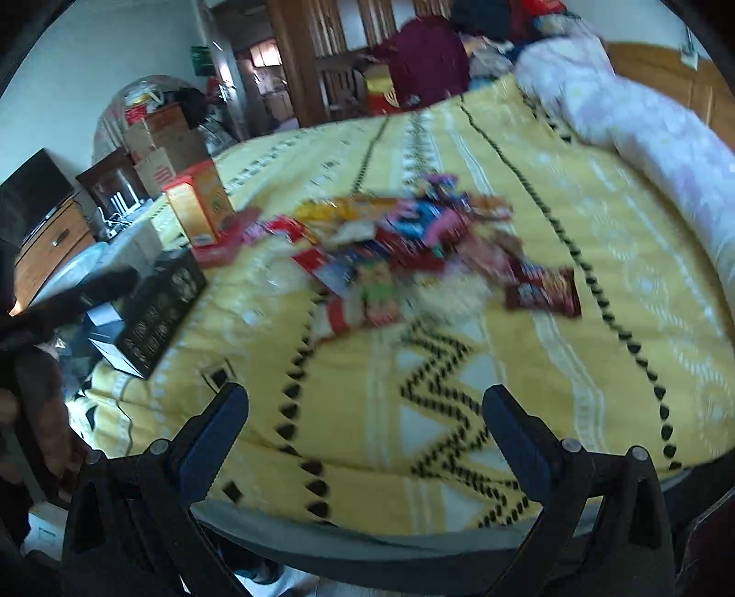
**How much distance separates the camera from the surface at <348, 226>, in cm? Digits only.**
31.8

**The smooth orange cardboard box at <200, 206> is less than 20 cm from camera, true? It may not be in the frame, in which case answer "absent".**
no

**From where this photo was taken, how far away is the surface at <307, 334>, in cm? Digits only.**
28.0

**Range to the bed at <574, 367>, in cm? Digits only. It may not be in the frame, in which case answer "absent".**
18.7

